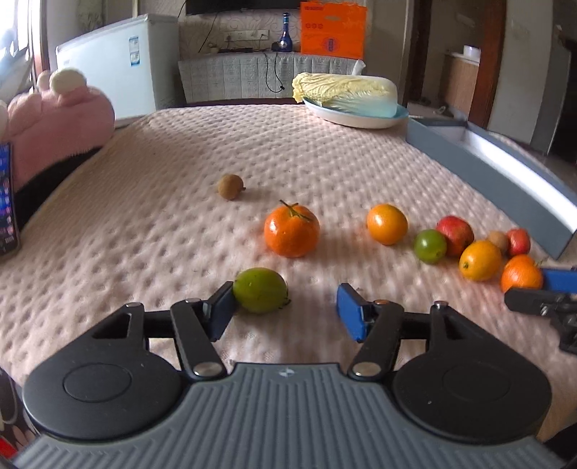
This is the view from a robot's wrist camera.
In image terms, which way, left or right, should the gripper shift to go from the large green fruit located at [259, 289] over to the red fruit located at [457, 232]? -> Right
Using pixel coordinates with the origin at the top-left corner, does the large green fruit located at [259, 289] have a smaller x value than the red fruit located at [457, 232]? -> Yes
